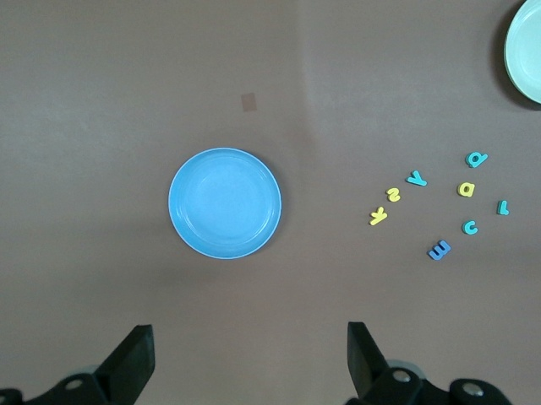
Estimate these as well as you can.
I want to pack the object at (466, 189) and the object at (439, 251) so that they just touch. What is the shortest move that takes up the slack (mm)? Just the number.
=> 87
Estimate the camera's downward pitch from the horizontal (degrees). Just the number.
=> 82
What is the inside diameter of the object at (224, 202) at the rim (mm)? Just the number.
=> 184
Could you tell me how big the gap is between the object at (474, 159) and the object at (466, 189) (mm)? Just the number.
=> 27
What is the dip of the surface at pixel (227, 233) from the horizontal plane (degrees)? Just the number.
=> 4
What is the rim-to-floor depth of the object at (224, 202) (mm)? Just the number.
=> 17
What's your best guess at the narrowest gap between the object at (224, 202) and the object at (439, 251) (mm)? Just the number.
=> 286
